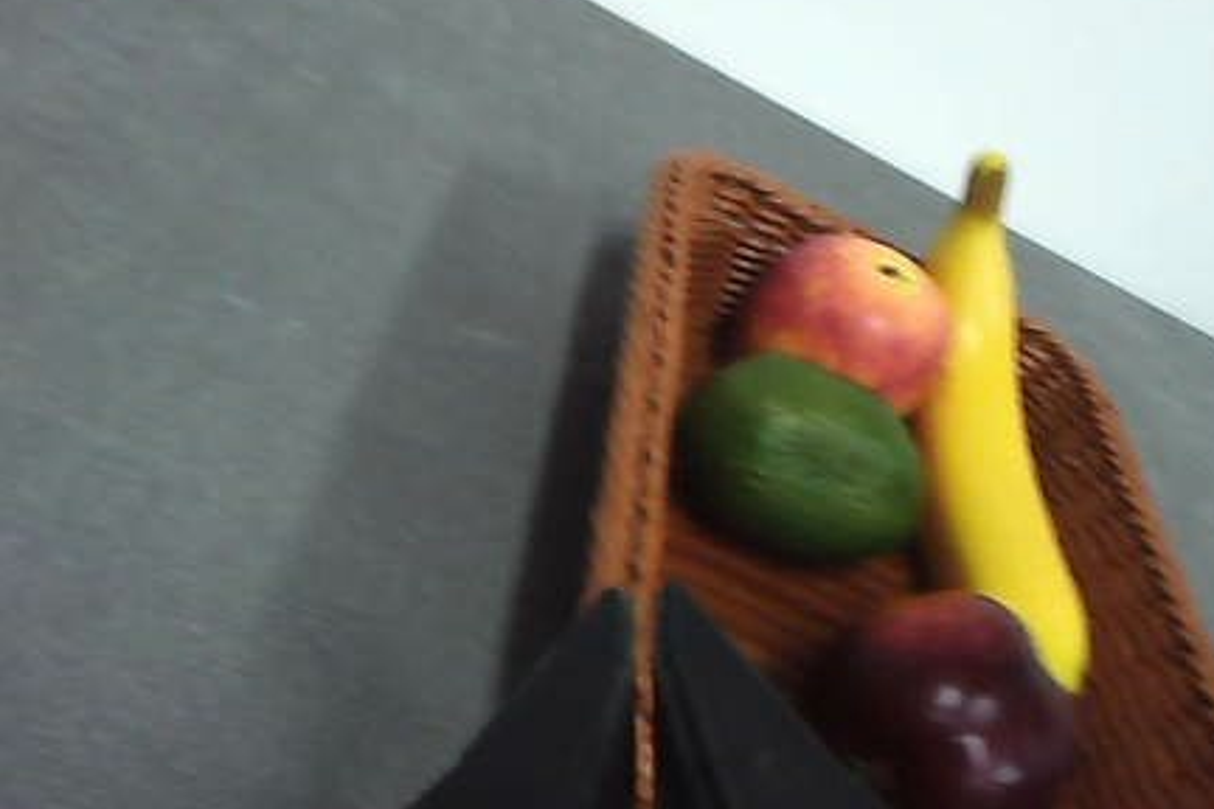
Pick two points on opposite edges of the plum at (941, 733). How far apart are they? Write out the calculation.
Physical span ≈ 4.8 cm
Edges: (892, 783), (1029, 646)
Span in the image = √((1029 − 892)² + (783 − 646)²) = 194 px
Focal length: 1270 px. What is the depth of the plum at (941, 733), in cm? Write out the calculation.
Distance = focal length × physical span ÷ span in the image = 1270 × 4.8 ÷ 194 = 31.4 cm
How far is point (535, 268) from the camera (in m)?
0.472
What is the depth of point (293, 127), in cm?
46.2
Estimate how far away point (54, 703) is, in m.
0.253
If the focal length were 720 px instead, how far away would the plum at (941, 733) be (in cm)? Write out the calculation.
Distance = focal length × physical span ÷ span in the image = 720 × 4.8 ÷ 194 = 17.8 cm
